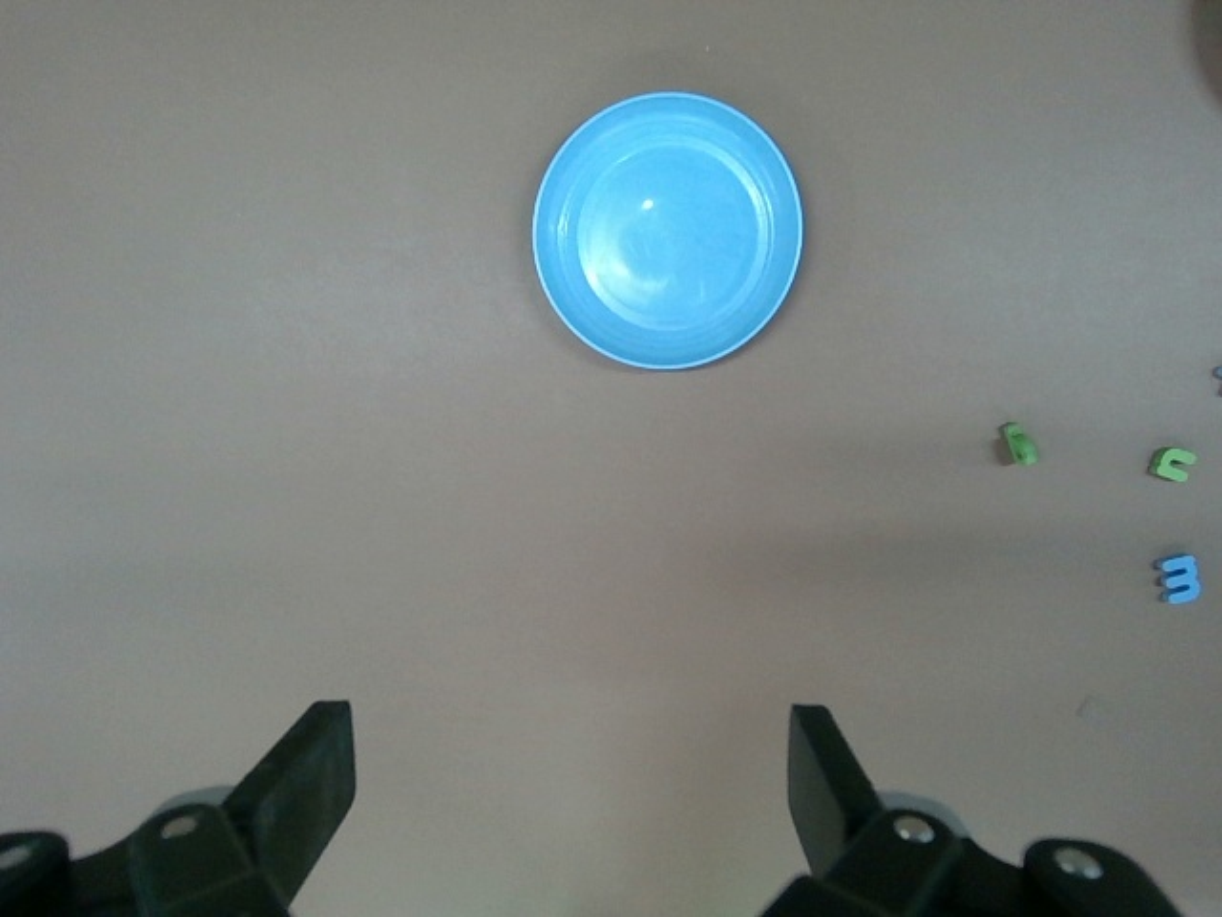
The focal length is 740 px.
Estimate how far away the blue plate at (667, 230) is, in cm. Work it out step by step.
Physical size ≈ 20.1 cm
Edge pixels: (668, 92), (668, 369)
Size in pixels = 369 - 92 = 277 px
Depth = focal length * physical size / size in pixels = 740 * 20.1 / 277 = 53.7 cm
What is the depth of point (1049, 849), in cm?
10.1
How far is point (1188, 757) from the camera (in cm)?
60.7
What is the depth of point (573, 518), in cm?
61.2
